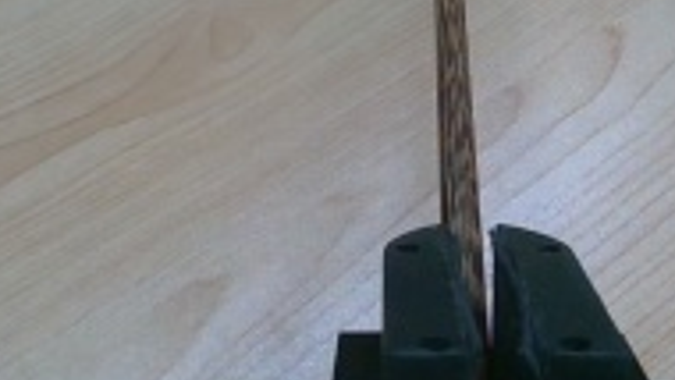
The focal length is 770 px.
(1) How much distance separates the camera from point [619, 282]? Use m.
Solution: Point [619, 282] sits about 0.156 m away.
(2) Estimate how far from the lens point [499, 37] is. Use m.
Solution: 0.195 m.
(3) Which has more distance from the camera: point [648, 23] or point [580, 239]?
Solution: I think point [648, 23].
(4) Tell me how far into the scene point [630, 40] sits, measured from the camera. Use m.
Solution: Close to 0.192 m.
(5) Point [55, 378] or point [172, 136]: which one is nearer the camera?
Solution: Point [55, 378], by the look of it.
